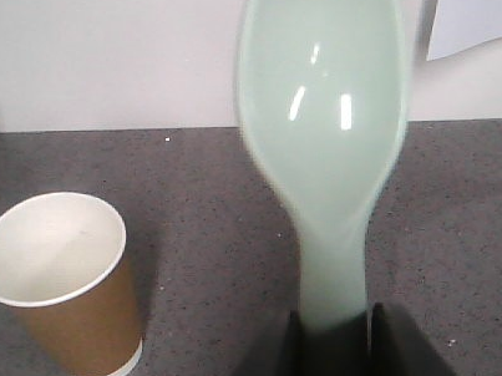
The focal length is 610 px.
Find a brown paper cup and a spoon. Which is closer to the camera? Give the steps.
Brown paper cup: pixel (50, 260), depth ~ 42.4 cm
Spoon: pixel (322, 70), depth ~ 14.3 cm
Depths: 14.3 < 42.4
Closer to the camera: spoon
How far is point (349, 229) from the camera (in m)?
0.130
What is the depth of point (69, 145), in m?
0.636
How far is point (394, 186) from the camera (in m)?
0.603
